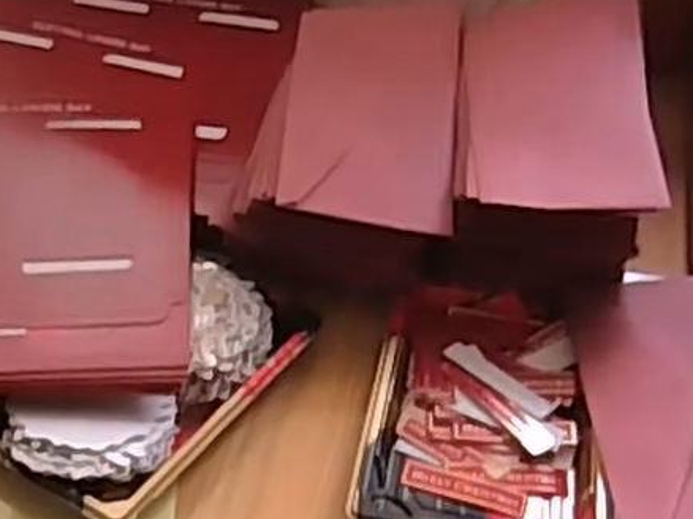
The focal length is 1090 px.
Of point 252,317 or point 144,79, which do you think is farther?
point 144,79

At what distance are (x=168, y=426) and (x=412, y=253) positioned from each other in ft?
0.53

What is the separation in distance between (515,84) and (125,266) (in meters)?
0.24

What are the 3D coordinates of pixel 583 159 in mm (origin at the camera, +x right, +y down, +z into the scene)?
(120, -51, 564)

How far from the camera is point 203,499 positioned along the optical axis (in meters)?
0.51

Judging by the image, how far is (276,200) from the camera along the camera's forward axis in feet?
1.81

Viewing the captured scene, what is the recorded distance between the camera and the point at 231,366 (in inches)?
21.28

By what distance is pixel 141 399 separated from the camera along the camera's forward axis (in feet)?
1.72

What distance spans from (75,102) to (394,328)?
0.27 meters

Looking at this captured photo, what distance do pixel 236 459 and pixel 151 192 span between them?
6.73 inches

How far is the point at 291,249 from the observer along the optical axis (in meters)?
0.58

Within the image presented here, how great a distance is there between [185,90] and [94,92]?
0.197 ft

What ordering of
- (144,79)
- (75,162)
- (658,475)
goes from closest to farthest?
(658,475)
(75,162)
(144,79)

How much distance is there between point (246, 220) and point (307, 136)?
0.190ft

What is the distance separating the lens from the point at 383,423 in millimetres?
526

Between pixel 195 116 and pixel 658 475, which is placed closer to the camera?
pixel 658 475

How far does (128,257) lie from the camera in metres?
0.57

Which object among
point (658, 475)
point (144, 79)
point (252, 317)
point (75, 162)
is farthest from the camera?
point (144, 79)

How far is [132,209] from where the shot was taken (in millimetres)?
601

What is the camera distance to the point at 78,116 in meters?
0.68

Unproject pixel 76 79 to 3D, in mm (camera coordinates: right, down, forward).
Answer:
(-179, -120, 713)

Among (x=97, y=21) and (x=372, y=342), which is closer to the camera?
(x=372, y=342)

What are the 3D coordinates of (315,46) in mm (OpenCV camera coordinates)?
(-18, -126, 645)
